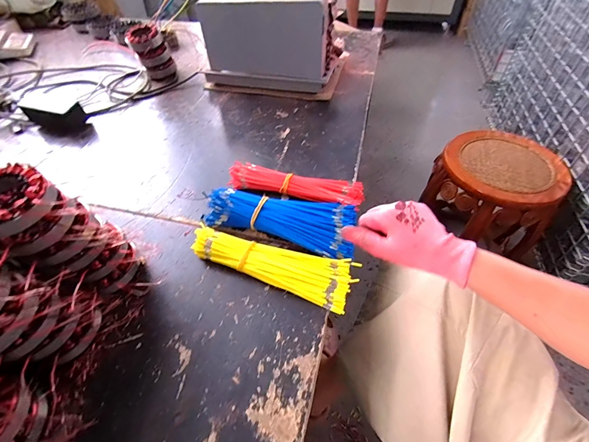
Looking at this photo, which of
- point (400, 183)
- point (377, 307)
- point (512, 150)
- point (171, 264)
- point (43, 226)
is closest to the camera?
point (43, 226)

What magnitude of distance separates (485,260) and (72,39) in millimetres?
1438

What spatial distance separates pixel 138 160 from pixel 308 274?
45.3 centimetres

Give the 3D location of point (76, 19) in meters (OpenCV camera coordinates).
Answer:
(-0.776, -0.718, 1.072)

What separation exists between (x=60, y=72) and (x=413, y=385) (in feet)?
3.903

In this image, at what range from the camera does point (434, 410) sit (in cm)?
38.4

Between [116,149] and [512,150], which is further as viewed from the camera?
[512,150]

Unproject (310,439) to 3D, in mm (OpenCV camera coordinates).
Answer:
(40, 556, 768)

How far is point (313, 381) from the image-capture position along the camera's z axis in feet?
1.151

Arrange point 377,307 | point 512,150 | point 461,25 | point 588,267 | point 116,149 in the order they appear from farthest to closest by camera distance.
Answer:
1. point 461,25
2. point 512,150
3. point 588,267
4. point 116,149
5. point 377,307

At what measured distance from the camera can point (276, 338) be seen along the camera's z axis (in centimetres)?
38.4

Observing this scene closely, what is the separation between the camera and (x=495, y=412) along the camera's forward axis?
36.7 cm

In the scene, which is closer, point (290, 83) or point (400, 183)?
point (290, 83)

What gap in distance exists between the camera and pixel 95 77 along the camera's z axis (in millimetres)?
893

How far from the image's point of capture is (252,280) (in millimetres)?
442

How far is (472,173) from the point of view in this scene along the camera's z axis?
82.4cm

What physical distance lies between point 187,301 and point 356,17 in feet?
8.036

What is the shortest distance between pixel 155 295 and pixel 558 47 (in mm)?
1328

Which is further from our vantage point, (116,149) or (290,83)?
(290,83)

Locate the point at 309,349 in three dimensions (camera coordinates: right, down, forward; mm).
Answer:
(18, 160, 374)

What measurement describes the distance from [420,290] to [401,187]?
930 mm

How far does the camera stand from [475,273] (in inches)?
13.07

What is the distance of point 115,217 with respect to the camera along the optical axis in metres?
0.523
